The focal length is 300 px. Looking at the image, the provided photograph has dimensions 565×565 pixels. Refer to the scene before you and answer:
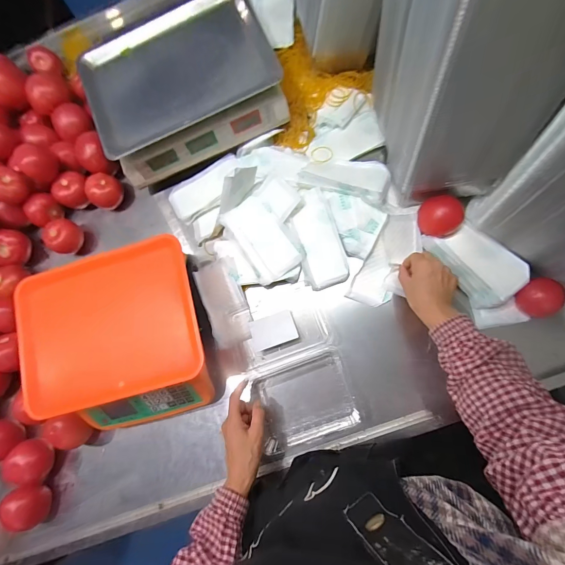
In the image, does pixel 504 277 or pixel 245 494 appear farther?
pixel 504 277

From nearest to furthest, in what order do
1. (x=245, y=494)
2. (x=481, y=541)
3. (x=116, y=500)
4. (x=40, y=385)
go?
(x=481, y=541) < (x=245, y=494) < (x=40, y=385) < (x=116, y=500)

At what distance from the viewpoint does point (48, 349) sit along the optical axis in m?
0.484

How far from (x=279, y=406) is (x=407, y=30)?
1.908ft

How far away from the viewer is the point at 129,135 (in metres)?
0.567

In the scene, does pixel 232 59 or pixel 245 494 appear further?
pixel 232 59

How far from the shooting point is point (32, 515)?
503 mm

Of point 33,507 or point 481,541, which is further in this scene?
point 33,507

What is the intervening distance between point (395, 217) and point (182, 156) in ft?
1.345

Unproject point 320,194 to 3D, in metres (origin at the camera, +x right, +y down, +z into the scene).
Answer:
(0.069, -0.154, 0.559)

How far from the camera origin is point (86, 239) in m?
0.652

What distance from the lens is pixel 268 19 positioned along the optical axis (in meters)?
0.685

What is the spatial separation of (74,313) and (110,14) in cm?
79.0

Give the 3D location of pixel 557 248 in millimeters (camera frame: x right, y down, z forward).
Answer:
(371, -44, 416)

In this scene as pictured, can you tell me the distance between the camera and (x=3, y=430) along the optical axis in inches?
21.36

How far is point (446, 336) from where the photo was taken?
41.7 cm

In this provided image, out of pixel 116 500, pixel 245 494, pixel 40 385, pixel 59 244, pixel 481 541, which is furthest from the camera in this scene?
pixel 59 244

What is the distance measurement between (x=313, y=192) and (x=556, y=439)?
0.473 m

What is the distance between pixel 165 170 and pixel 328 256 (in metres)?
0.360

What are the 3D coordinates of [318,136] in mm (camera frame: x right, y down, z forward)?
(73, -288, 636)

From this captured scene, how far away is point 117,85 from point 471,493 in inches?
32.84

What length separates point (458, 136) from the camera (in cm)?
45.2

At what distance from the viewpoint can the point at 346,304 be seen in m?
0.550
